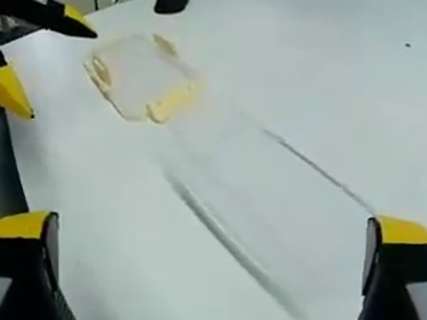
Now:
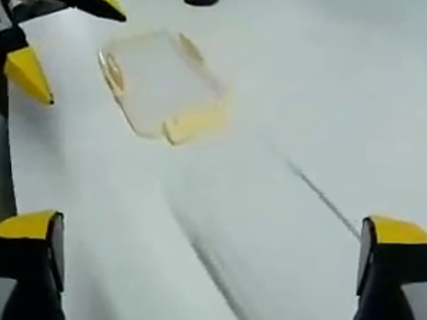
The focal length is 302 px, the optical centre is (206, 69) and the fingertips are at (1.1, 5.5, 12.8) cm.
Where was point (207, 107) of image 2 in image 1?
[185, 90]
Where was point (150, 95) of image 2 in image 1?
[133, 86]
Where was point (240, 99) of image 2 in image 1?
[214, 82]
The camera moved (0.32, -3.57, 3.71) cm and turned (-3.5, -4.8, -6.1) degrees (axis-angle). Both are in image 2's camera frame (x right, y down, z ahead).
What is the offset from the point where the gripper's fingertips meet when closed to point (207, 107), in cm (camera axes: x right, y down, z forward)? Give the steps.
In image 1: (185, 90)
Lens distortion: small
Without the rotation = (185, 90) rotated by (3.5, 4.8, 6.1) degrees = (209, 71)
Disparity in y = 71 - 107 = -36 px
Pixels from centre = 71 - 69 = 2 px
Depth = (focal length * move down - pixels from centre * move ahead) / disparity = (302 * (-3.57) - 2 * 3.71) / (-36) = (-1078.14 - 7.42) / (-36) = -1085.56 / (-36) = 30.2 cm
Right of the camera = (x - centre x) * depth / focal length = (207 - 206) * 30.2 / 302 = 0.1 cm
Down from the camera = (y - centre y) * depth / focal length = (107 - 69) * 30.2 / 302 = 3.8 cm
Offset = (right, down, depth) - fingertips = (0.1, 3.8, 30.2) - (1.1, 5.5, 12.8) = (-1.0, -1.7, 17.4) cm
Between the fingers? no
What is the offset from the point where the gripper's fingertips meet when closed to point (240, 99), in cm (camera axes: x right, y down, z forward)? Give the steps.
In image 1: (214, 82)
Lens distortion: small
Without the rotation = (214, 82) rotated by (3.5, 4.8, 6.1) degrees = (239, 66)
Disparity in y = 66 - 99 = -33 px
Pixels from centre = 66 - 69 = -3 px
Depth = (focal length * move down - pixels from centre * move ahead) / disparity = (302 * (-3.57) - (-3) * 3.71) / (-33) = (-1078.14 - (-11.13)) / (-33) = -1067.01 / (-33) = 32.3 cm
Right of the camera = (x - centre x) * depth / focal length = (240 - 206) * 32.3 / 302 = 3.6 cm
Down from the camera = (y - centre y) * depth / focal length = (99 - 69) * 32.3 / 302 = 3.2 cm
Offset = (right, down, depth) - fingertips = (3.6, 3.2, 32.3) - (1.1, 5.5, 12.8) = (2.5, -2.3, 19.5) cm
Between the fingers? no
